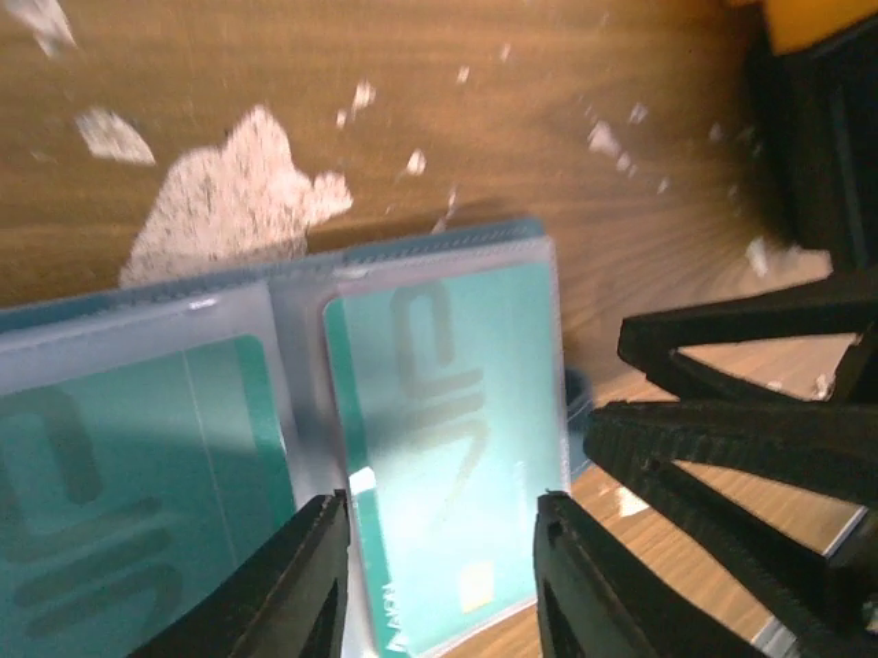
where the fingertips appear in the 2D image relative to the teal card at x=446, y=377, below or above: Below.
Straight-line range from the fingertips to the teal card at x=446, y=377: 3.1 cm.
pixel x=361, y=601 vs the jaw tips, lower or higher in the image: Lower.
